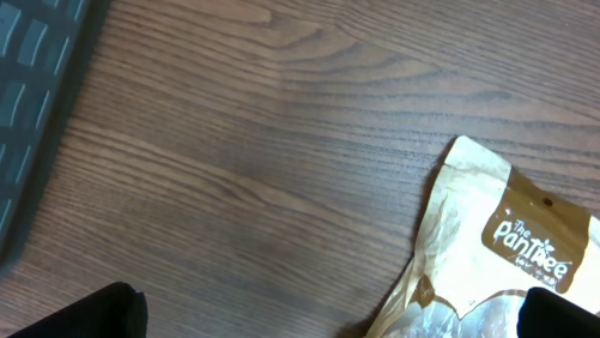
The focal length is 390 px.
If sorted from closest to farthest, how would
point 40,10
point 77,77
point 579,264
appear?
point 40,10
point 579,264
point 77,77

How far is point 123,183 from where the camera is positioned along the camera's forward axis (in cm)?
30.2

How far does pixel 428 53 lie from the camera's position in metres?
0.283

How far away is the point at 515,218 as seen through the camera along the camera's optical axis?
251 mm

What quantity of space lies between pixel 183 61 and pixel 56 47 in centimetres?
8.1

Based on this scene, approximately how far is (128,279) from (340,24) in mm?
250

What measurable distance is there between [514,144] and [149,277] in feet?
0.954

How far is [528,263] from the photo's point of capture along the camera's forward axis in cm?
24.8

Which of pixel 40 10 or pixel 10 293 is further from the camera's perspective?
pixel 10 293

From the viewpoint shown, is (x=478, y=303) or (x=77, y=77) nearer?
(x=478, y=303)

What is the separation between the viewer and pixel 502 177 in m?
0.256

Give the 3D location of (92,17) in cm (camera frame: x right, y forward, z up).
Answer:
(-14.4, 28.0, 10.6)

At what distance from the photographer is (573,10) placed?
0.900ft

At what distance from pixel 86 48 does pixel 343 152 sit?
7.92 inches

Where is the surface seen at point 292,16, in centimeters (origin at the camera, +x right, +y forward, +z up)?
(-0.5, 29.2, 11.5)

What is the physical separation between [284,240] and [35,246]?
191 mm

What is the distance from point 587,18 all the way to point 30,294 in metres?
0.469

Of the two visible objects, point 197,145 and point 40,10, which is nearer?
point 40,10

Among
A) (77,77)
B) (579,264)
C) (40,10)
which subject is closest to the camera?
(40,10)

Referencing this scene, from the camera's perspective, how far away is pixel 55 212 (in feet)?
1.005

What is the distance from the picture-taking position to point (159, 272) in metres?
0.299

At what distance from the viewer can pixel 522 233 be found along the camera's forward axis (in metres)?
0.250

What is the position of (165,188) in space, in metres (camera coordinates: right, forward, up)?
(-0.100, 0.299, -0.015)
